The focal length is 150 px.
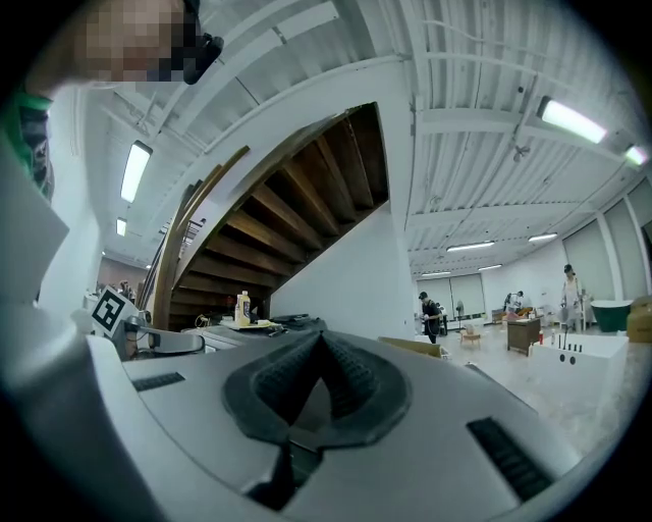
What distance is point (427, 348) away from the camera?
106.6cm

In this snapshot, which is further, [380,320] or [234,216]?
[380,320]

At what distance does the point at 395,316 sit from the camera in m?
1.590

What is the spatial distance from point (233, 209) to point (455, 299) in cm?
600.9

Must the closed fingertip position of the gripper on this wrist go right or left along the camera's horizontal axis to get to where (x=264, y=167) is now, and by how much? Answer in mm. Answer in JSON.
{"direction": "left", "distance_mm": 398}

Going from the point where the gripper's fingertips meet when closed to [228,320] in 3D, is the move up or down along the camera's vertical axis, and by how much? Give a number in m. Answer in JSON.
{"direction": "down", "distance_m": 0.404}

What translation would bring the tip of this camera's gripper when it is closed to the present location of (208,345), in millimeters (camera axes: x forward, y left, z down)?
(508, 596, 396)

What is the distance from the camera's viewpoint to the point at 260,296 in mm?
2052

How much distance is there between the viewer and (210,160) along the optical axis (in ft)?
3.463

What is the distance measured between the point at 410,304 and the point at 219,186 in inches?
111.63

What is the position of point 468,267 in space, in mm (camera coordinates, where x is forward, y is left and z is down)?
(3734, -4376, 304)

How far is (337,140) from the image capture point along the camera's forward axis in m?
1.019

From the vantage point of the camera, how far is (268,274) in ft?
6.575

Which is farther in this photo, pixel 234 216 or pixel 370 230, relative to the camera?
pixel 370 230

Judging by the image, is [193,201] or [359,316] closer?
[193,201]

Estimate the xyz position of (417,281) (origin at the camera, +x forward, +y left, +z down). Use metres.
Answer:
(4.638, -3.032, 0.802)

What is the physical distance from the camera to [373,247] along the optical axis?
6.057 ft

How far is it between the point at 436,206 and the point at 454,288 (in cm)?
365.8

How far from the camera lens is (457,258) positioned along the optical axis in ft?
12.030

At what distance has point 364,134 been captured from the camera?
3.565 feet

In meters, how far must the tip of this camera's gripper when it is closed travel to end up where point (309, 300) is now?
1.894

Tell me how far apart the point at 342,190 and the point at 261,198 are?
2.517ft

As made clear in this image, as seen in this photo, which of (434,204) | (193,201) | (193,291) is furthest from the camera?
(434,204)

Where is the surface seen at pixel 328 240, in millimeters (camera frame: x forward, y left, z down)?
(2004, -37, -232)

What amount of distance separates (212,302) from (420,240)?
414.1 cm

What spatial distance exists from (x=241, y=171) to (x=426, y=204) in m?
2.525

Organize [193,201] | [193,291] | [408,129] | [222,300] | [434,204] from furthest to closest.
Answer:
[434,204] → [222,300] → [193,291] → [193,201] → [408,129]
